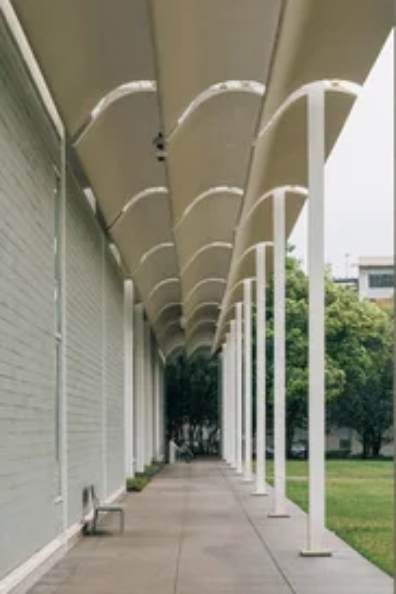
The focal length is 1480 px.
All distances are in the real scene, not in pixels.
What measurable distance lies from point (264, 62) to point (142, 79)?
120 cm

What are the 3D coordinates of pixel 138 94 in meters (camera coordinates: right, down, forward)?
(-0.64, -2.16, 15.75)

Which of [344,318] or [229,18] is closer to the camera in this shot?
[229,18]

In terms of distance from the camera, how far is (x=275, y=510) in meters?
22.5

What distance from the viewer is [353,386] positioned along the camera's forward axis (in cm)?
6517

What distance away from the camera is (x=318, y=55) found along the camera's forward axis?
43.4ft

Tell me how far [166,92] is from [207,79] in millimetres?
1058

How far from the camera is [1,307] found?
11985 mm

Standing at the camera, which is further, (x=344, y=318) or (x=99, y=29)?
(x=344, y=318)

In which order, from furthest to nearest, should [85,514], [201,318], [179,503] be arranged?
[201,318] > [179,503] > [85,514]

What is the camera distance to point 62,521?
1683cm

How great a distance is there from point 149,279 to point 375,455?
39.3m

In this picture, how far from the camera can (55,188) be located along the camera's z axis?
53.7ft

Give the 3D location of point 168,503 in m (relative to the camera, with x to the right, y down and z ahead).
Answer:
(-0.53, 3.73, 26.77)

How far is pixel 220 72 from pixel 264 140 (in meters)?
2.68

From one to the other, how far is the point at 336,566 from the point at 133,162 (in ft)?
21.2

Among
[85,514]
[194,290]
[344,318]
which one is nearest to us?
[85,514]

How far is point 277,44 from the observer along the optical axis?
40.7 feet

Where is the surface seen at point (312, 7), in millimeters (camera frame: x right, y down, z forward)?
(926, -2348, 11999)

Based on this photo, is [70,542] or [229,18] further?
[70,542]

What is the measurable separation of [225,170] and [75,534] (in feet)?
17.5

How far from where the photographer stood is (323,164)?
47.2 ft

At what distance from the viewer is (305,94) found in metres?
15.1
